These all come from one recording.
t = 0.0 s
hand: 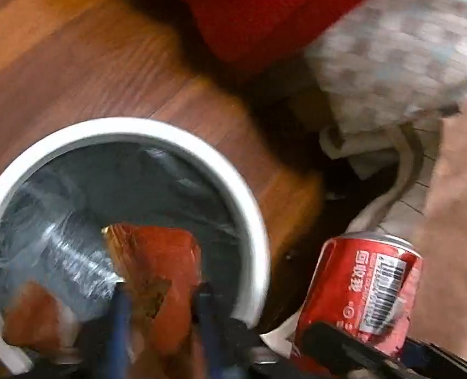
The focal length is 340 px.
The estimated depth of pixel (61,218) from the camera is 40.8 cm.
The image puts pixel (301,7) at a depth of 41.8 cm.
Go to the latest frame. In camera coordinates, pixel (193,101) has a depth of 58.7 cm.
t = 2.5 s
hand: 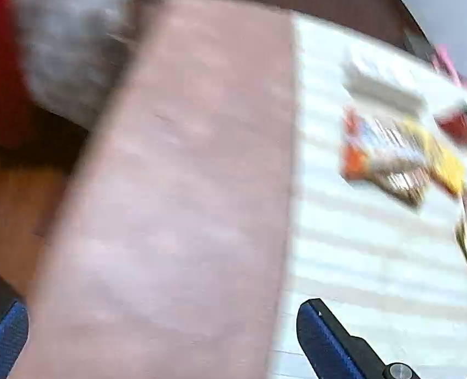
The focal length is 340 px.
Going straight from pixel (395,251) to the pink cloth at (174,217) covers 20.0 cm.
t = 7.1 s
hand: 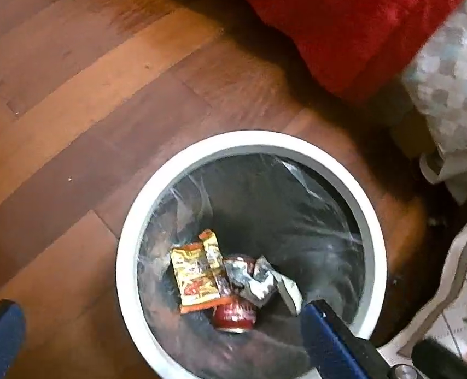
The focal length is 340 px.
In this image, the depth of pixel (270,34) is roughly 69.2 cm.
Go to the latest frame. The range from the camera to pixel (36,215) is 48.3 cm.
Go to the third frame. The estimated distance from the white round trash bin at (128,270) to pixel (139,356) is 29.4 cm.
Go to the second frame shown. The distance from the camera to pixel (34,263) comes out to 59.7 cm.
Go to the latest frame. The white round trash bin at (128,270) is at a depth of 24.4 cm.
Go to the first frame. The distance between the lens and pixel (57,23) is 49.0 cm.
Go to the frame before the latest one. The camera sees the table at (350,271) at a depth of 25.9 cm.
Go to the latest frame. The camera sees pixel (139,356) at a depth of 45.7 cm.
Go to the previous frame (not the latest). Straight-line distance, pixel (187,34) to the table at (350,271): 31.8 cm.
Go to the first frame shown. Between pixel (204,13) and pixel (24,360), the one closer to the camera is pixel (24,360).
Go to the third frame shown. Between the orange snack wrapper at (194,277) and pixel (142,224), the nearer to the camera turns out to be pixel (142,224).
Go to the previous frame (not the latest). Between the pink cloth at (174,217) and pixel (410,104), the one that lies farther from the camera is pixel (410,104).
